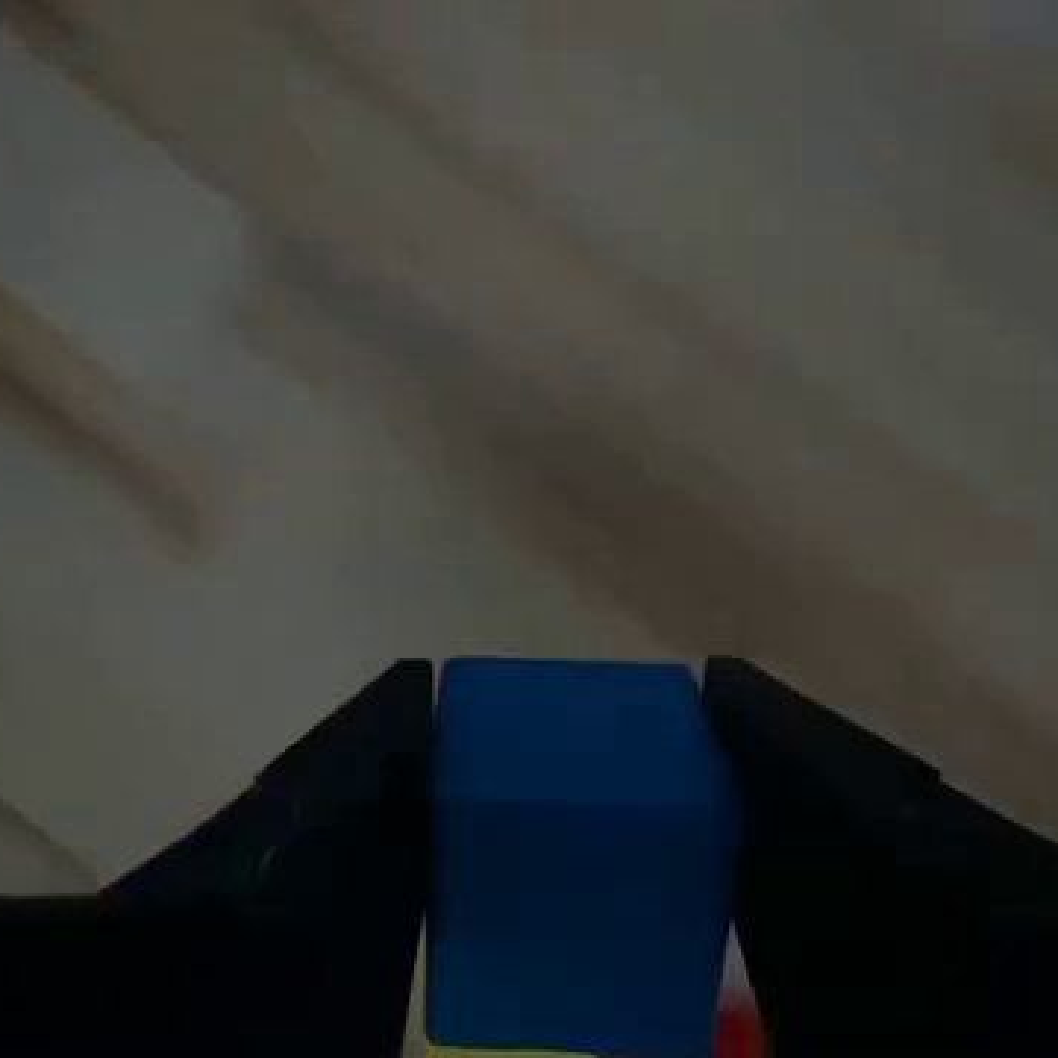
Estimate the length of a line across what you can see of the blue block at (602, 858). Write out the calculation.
Physical size ≈ 2.7 cm
Opposite edges: (436, 852), (732, 863)
Size in the image = √((732 - 436)² + (863 - 852)²) = 296 px
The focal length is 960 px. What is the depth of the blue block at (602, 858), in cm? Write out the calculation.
Depth = focal length × physical size / size in the image = 960 × 2.7 / 296 = 8.8 cm
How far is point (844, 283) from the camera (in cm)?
17.1
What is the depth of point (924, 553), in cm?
17.3
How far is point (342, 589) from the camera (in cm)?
19.0
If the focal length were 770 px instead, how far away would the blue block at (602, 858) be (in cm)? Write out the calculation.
Depth = focal length × physical size / size in the image = 770 × 2.7 / 296 = 7.0 cm
